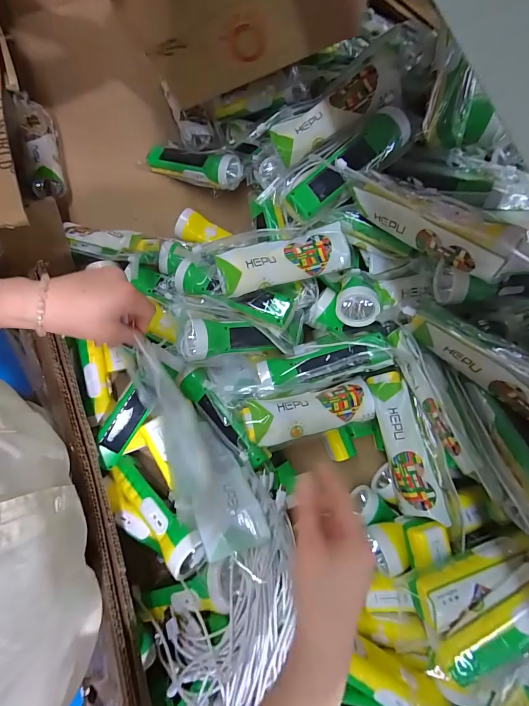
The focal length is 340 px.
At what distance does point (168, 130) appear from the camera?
23.64 inches

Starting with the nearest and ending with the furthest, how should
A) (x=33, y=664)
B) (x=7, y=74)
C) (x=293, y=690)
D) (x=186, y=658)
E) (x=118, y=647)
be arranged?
(x=33, y=664) < (x=293, y=690) < (x=118, y=647) < (x=186, y=658) < (x=7, y=74)

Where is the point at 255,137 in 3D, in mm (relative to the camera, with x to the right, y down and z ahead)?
(-15, -312, 475)

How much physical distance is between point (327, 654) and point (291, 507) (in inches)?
7.05

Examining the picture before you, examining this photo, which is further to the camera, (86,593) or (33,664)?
(86,593)

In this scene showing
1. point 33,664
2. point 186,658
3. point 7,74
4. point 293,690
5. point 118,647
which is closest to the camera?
point 33,664

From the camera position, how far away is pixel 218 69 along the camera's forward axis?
1.442 ft

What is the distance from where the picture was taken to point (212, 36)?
396 mm

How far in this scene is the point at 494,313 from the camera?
40.3 cm

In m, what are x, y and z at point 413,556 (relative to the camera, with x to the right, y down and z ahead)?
(0.162, 0.224, 0.412)

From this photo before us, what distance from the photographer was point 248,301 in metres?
0.448

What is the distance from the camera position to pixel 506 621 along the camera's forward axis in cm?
33.9

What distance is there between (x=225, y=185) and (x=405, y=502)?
0.525 meters

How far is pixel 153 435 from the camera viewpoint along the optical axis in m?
0.435

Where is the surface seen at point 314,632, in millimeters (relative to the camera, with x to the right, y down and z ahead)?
(37, 219, 286)

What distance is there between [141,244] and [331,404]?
33.7 centimetres

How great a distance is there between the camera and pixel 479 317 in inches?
16.09

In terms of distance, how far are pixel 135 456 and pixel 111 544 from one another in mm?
143

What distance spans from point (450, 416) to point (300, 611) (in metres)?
0.235

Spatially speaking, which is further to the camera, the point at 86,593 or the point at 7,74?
the point at 7,74

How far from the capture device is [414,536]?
40.1 centimetres

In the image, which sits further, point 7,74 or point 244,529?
point 7,74

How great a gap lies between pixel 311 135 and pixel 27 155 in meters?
0.463
